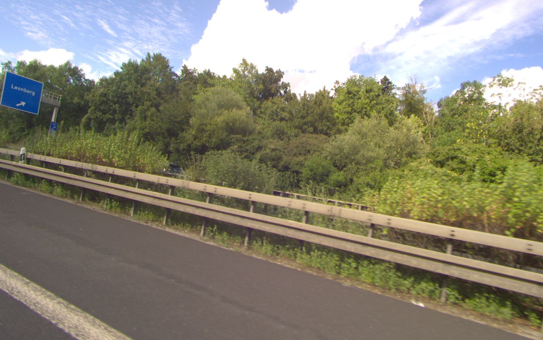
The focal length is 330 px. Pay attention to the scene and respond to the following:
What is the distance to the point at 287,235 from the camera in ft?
21.3

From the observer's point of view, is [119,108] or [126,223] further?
[119,108]

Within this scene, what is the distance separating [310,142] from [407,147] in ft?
29.6

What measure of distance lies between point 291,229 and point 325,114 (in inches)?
1239

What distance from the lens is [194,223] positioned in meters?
8.82

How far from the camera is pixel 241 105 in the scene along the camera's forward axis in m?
36.6

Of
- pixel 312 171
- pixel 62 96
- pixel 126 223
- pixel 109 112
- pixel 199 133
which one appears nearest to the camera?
pixel 126 223

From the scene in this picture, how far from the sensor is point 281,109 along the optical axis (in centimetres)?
6022

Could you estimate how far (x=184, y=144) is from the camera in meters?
34.2

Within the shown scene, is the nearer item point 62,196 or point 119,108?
point 62,196

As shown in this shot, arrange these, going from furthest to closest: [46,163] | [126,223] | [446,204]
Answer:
[46,163] > [126,223] > [446,204]

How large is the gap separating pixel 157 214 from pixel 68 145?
470cm

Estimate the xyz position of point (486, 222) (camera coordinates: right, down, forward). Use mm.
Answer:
(4049, 952, 6175)

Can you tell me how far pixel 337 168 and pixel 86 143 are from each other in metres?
19.5

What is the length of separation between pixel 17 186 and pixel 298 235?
11.2 m

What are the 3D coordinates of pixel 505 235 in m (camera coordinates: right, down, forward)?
(3.70, 1.00, 5.17)

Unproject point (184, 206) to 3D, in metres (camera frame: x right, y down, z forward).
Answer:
(-2.10, 0.86, 8.08)

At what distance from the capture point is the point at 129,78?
4229cm

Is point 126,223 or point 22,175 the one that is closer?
point 126,223

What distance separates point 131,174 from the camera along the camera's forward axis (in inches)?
375

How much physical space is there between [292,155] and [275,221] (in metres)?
23.4

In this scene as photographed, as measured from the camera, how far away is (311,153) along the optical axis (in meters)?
29.2

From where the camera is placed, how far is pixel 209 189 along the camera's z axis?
799 cm
